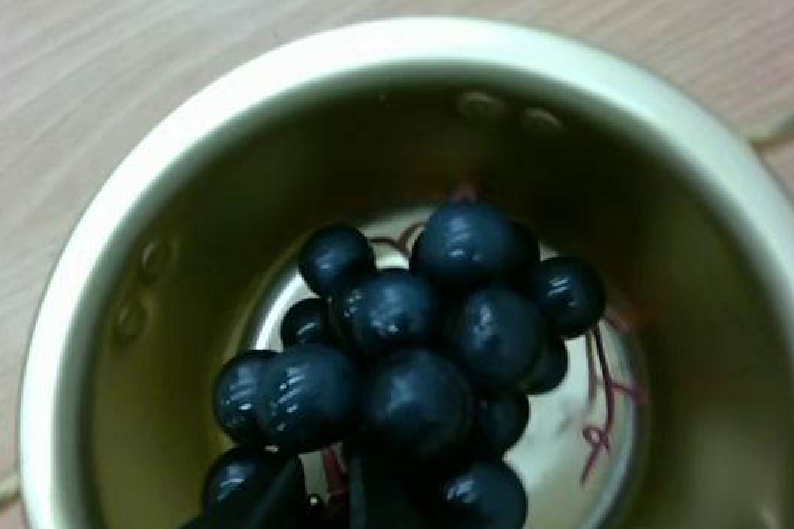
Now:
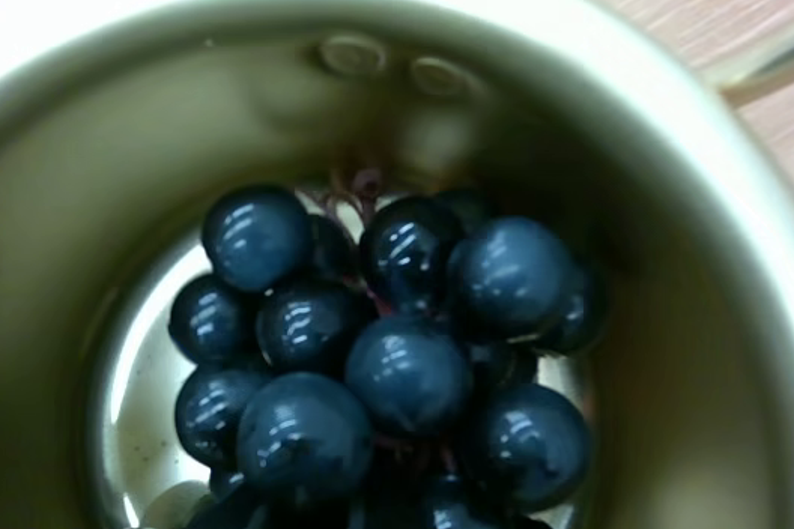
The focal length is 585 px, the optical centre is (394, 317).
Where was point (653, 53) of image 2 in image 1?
[713, 122]
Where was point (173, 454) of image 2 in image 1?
hidden
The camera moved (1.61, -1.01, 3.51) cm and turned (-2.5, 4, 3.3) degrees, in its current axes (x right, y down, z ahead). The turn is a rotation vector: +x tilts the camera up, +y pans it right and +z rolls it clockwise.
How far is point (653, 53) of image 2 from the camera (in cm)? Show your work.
Same point in image 1: (713, 122)
Lens distortion: small
With the camera's turn undone = (713, 122) rotated by (2.5, -4, -3.3) degrees = (654, 84)
Shift in y = 84 − 53 = 31 px
Pixels from centre = 84 − 317 = -233 px
Depth = (focal length × move down − pixels from centre × move ahead) / shift = (585 × (-1.01) − (-233) × 3.51) / 31 = (-590.85 − (-817.83)) / 31 = 226.98 / 31 = 7.3 cm
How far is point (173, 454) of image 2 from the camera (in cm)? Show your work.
Same point in image 1: hidden, so can't triangulate
Depth by eye ≈ 15.0 cm
